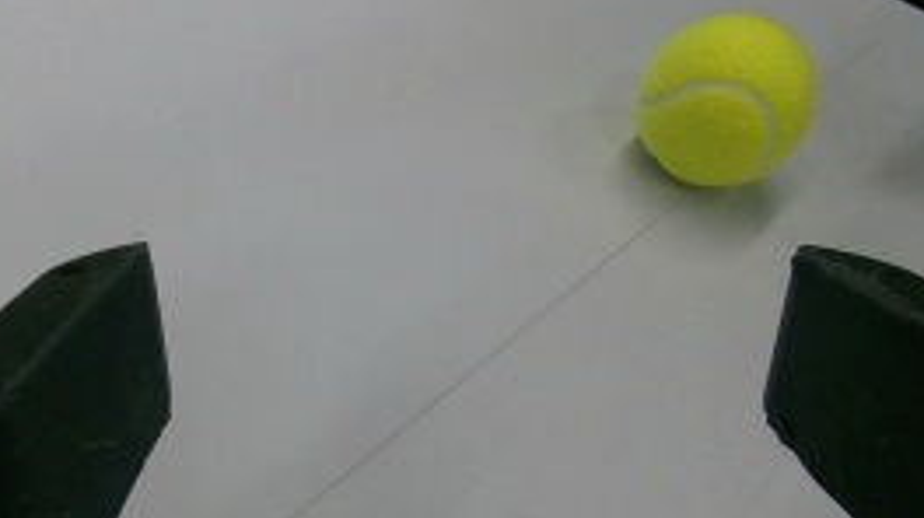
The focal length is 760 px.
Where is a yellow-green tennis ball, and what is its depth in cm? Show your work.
Pixel: (726, 103)
Edge pixels: (638, 101), (813, 101)
Size in pixels = 813 - 638 = 175 px
Physical size ≈ 6.4 cm
Distance = focal length * physical size / size in pixels = 760 * 6.4 / 175 = 27.8 cm
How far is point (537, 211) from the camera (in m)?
0.301
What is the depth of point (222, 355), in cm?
24.0
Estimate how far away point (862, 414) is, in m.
0.084
